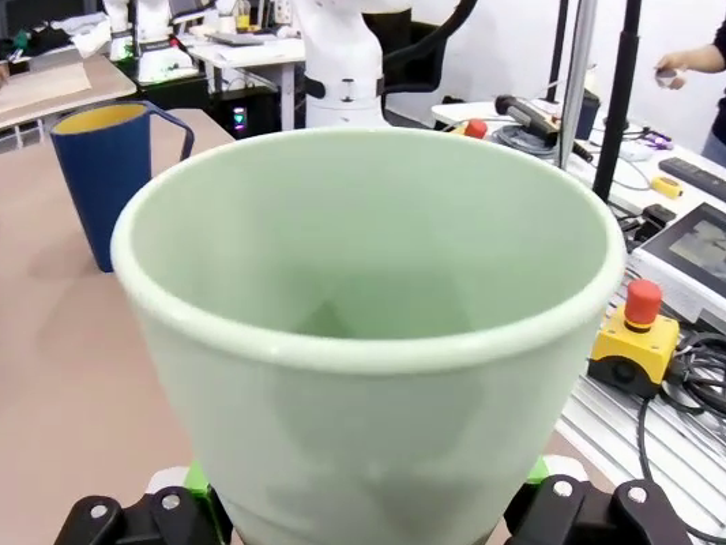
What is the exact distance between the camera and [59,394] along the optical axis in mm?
247

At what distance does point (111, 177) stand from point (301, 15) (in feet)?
1.49

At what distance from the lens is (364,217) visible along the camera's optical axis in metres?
0.12

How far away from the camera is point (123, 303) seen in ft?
1.05

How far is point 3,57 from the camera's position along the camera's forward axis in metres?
2.62

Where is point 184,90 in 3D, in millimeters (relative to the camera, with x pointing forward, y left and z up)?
(1495, 592, 606)

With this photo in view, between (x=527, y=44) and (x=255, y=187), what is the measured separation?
2919 millimetres

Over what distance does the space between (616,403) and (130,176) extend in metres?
0.48

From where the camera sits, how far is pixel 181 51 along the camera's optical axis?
1517 mm

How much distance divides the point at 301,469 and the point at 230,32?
261.4cm

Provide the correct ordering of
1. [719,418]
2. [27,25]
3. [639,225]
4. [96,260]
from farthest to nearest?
[27,25] > [639,225] > [719,418] > [96,260]

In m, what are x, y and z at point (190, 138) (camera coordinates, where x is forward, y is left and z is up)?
(0.351, 0.131, 0.102)

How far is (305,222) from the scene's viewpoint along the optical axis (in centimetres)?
12.1

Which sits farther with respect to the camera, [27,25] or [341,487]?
[27,25]

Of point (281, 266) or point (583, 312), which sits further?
point (281, 266)

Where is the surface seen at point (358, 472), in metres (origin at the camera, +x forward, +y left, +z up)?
(0.063, 0.001, -0.027)

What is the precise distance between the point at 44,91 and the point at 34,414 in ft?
5.61

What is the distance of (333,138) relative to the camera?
11.4 centimetres

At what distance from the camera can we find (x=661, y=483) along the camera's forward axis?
0.35m

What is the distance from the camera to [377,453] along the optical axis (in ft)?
0.20

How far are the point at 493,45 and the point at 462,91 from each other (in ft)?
1.36

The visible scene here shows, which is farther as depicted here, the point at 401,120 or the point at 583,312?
the point at 401,120

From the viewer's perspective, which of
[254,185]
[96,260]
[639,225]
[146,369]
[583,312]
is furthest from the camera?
[639,225]
